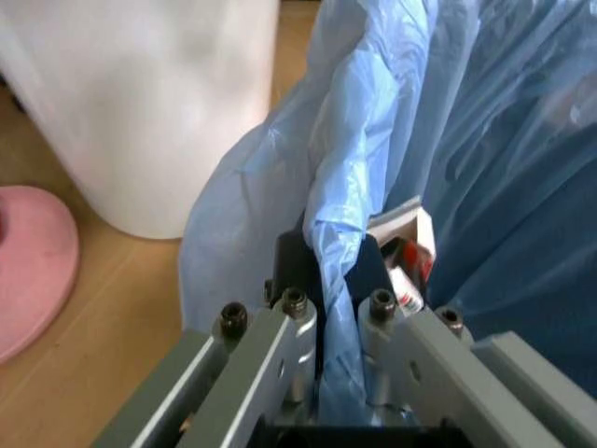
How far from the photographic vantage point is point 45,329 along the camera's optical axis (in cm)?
41.4

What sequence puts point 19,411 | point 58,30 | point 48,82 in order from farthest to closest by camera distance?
1. point 19,411
2. point 48,82
3. point 58,30

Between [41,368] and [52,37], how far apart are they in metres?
0.33

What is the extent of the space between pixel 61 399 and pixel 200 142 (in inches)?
12.10

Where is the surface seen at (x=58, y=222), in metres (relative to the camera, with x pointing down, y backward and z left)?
(-0.002, -0.454, 0.360)

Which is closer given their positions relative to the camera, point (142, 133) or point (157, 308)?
point (142, 133)

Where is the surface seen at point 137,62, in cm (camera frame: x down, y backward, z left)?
(-11.0, -27.2, 14.3)

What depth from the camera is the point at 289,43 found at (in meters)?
0.72

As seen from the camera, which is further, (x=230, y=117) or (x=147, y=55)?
(x=230, y=117)

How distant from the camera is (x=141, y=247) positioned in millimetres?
477

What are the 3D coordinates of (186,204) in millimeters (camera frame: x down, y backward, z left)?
(-21, -431, 157)

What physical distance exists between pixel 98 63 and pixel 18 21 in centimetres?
6.0

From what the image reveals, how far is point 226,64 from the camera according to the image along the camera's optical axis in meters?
0.32

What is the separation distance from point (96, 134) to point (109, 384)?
0.807ft

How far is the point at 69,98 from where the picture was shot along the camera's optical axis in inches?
11.75

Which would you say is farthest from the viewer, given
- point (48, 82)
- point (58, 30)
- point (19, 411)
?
point (19, 411)

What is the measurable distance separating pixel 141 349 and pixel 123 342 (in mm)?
26

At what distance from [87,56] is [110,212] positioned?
229 millimetres

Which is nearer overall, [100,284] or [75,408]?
[75,408]

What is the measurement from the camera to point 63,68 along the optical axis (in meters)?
0.27

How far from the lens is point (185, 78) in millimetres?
302

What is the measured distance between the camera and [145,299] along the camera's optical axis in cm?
44.9

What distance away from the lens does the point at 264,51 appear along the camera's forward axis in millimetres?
371
